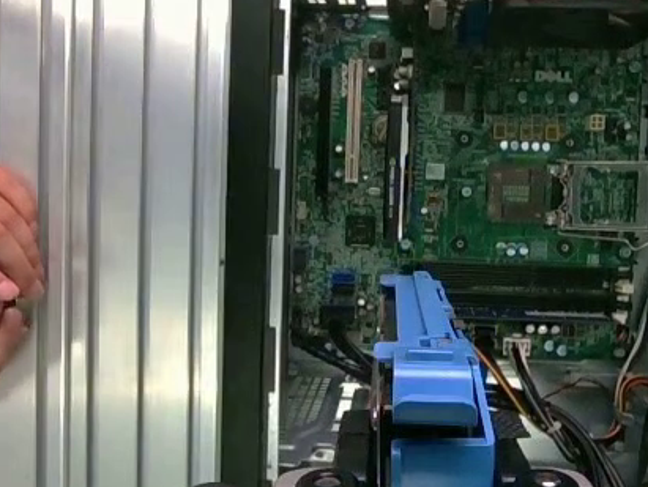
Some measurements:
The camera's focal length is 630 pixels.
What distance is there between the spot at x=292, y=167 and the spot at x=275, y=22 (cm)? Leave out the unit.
14.4
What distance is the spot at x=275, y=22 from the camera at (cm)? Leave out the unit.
29.1
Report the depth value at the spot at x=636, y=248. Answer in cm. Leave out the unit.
40.8
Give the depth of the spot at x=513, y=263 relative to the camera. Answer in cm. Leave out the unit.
43.4
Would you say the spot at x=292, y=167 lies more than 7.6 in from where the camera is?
yes
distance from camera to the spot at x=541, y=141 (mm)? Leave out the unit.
426
